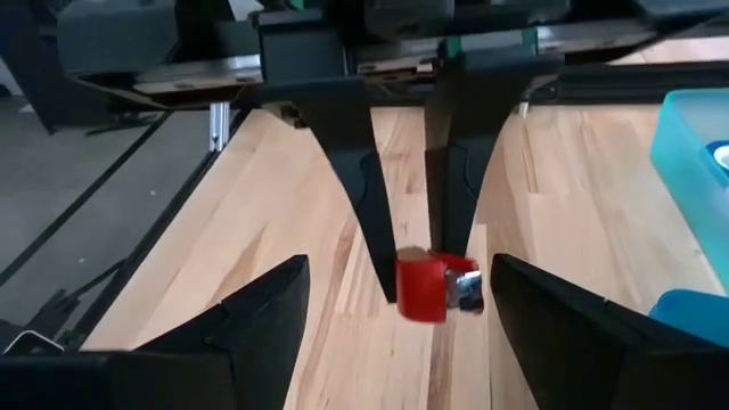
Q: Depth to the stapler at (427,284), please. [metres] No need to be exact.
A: The stapler at (427,284) sits about 0.10 m away.
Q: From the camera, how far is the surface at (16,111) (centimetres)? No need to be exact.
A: The depth is 269 cm.
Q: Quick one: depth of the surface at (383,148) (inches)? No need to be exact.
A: Roughly 19 in.
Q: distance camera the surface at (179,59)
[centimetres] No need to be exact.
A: It's about 11 cm away.
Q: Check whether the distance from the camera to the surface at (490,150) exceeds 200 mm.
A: No
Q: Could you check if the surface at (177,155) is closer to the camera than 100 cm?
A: No
